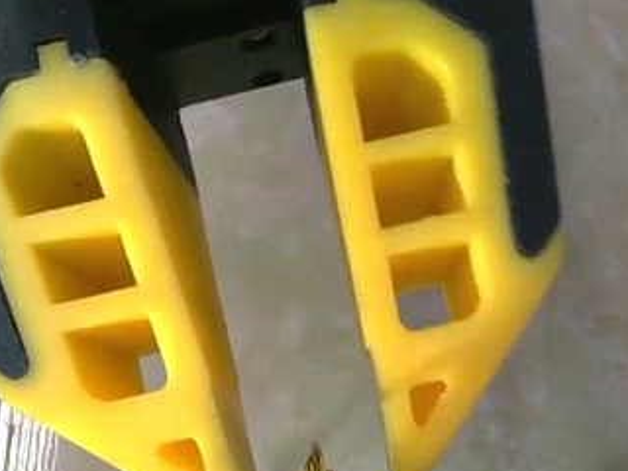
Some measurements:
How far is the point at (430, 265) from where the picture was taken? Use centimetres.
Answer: 9.8
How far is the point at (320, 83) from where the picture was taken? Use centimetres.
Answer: 8.9
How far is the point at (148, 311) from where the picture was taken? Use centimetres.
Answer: 9.2
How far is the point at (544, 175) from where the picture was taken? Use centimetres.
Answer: 9.2
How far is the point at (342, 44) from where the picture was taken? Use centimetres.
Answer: 8.8
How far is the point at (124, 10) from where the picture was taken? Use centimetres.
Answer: 11.4
